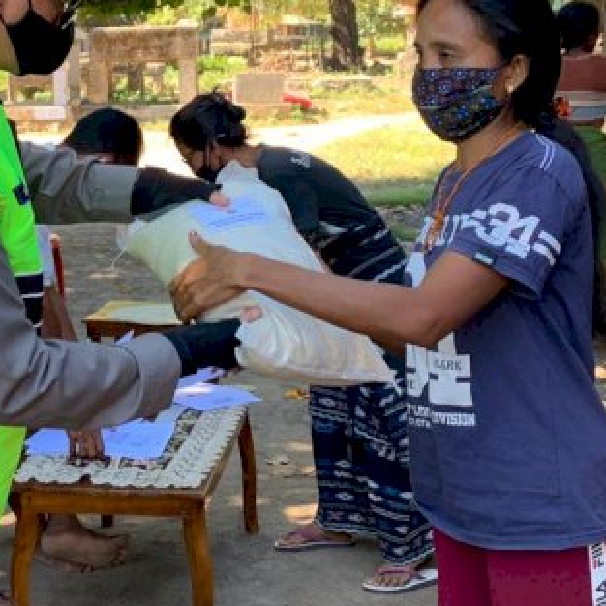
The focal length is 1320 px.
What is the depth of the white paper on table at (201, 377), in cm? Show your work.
Edge pixels: (177, 384), (225, 372)
Real size ≈ 17.7 cm
Size in pixels = sqrt((225 - 177)^2 + (384 - 372)^2) = 49 px
Distance = focal length * real size / size in pixels = 1320 * 17.7 / 49 = 476.8 cm
